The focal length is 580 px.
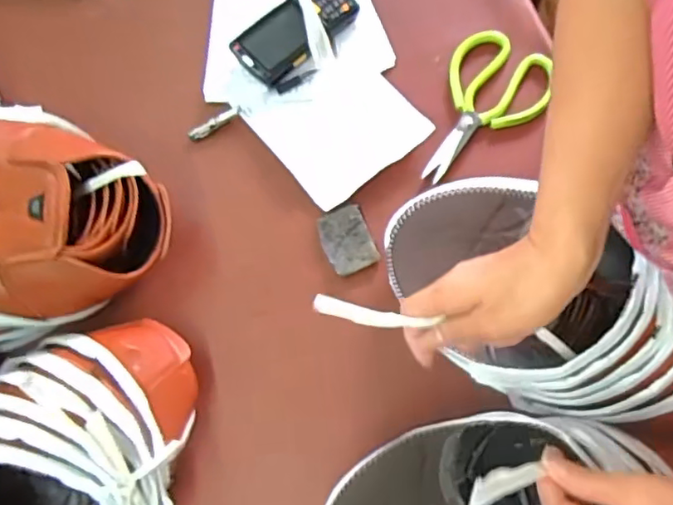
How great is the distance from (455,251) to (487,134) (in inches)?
6.65

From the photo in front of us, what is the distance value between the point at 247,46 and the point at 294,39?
2.03 inches

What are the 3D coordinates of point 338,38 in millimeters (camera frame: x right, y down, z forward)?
(4, -241, 662)

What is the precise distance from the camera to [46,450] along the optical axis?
0.478m

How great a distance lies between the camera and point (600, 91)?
1.142ft

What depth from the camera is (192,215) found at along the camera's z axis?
0.636 meters

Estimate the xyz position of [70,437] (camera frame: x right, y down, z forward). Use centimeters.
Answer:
(-21.0, 14.7, 47.8)

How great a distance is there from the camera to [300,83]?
0.655 m

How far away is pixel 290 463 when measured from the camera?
0.532m

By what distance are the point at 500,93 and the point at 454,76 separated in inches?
2.16

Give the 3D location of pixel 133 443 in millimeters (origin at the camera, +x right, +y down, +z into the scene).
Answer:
(-165, 155, 488)

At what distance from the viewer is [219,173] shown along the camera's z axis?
0.643m

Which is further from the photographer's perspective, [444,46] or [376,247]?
[444,46]

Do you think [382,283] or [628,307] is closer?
[628,307]

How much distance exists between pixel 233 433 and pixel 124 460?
0.098m

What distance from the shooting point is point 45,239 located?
0.511 meters

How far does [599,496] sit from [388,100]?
1.444ft

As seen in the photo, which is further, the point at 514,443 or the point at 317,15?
the point at 317,15

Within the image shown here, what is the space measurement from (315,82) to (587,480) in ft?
1.575

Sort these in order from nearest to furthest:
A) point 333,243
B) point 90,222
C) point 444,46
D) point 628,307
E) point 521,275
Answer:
point 521,275 → point 628,307 → point 90,222 → point 333,243 → point 444,46

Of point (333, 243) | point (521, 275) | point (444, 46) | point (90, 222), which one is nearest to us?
point (521, 275)

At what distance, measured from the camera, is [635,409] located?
0.456 m

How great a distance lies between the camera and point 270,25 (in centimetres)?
66.1
